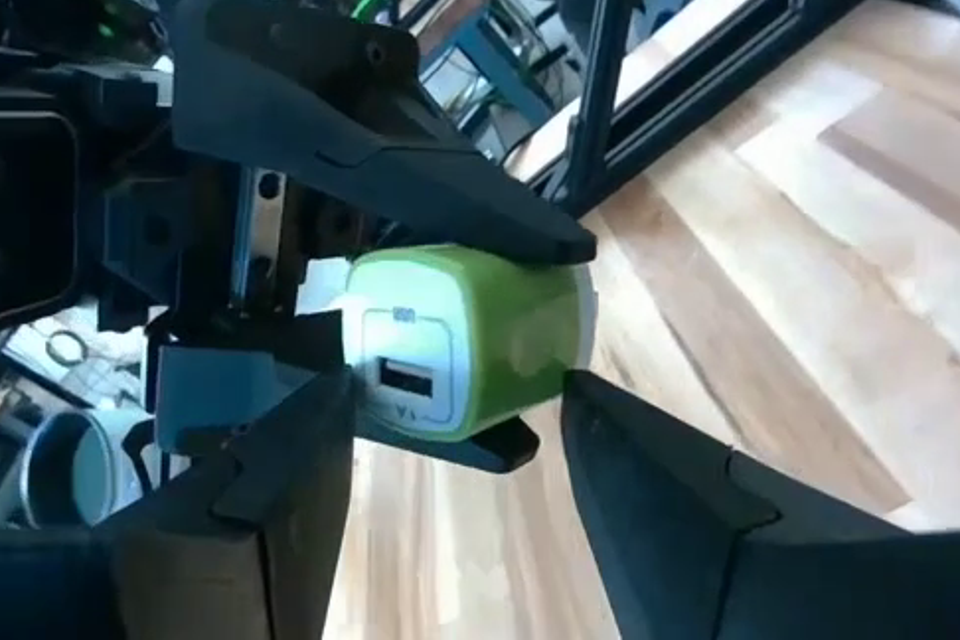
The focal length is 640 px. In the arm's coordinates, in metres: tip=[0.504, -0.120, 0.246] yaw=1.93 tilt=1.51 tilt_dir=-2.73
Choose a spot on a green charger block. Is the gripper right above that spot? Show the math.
Green charger block: pixel (469, 324)
Spot straight below the gripper: (471, 400)
Gap right in the picture ≈ 0.012 m
Gap up in the picture ≈ -0.012 m (measured parallel to the ground, though from here the point appears above the landing spot)
Picture right, in the arm's axes = (cos(yaw), sin(yaw)) = (cos(1.93), sin(1.93)) = (-0.352, 0.936)
Picture up, in the arm's axes = (-sin(yaw), cos(yaw)) = (-0.936, -0.352)
Move = gap right × picture right + gap up × picture up = 0.012 × (-0.352, 0.936) + (-0.012) × (-0.936, -0.352) = (0.007, 0.015) m
Target = tip + move = (0.504, -0.120) + (0.007, 0.015) = (0.511, -0.105) m
Length of the move = √(0.007² + 0.015²) = 0.017 m
Lined up (within 0.02 m)? 0.017 < 0.02, so yes
